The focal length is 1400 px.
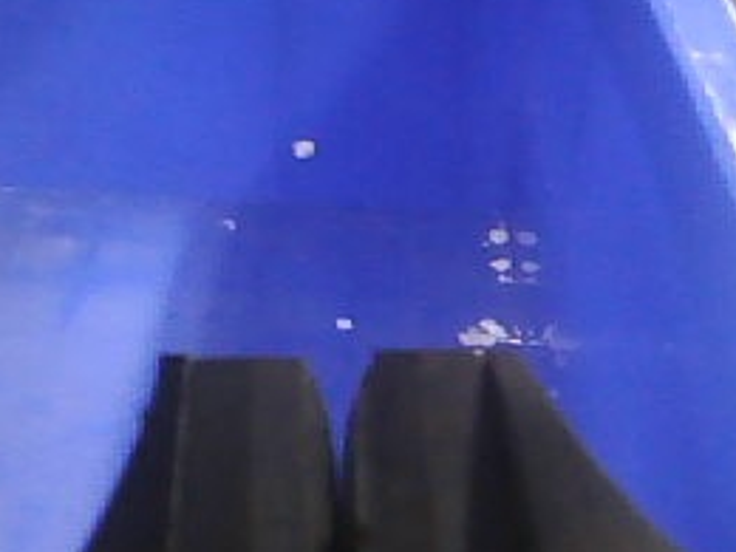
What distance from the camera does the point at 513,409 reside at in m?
0.103

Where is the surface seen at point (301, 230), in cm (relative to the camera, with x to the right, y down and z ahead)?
(-2.5, -1.7, 52.7)

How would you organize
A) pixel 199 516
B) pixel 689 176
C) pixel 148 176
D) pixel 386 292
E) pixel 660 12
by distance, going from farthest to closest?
pixel 148 176 > pixel 386 292 > pixel 660 12 > pixel 689 176 > pixel 199 516

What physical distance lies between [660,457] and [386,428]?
211 millimetres

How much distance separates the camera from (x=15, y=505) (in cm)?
40.2

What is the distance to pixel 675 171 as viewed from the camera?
271mm

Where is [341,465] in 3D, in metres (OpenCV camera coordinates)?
(-0.002, 0.013, 0.100)

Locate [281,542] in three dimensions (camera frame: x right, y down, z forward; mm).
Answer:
(-5, 16, 89)

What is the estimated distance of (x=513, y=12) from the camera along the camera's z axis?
0.495 m

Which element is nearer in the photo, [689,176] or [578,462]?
[578,462]

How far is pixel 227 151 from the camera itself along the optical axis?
21.02 inches

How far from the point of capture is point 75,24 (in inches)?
20.03

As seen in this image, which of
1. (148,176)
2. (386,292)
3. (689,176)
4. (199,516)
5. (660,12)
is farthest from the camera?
(148,176)

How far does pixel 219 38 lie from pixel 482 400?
42.3 centimetres

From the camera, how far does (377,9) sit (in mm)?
506

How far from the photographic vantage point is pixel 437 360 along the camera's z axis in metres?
0.110

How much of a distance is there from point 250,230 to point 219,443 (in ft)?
1.412

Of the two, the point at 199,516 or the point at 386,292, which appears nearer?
the point at 199,516

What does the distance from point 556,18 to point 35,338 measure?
7.83 inches

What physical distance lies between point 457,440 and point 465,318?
0.387 metres

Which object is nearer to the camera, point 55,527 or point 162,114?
point 55,527

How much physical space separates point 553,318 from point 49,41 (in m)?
0.209

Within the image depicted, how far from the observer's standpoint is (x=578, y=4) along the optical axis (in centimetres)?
39.4
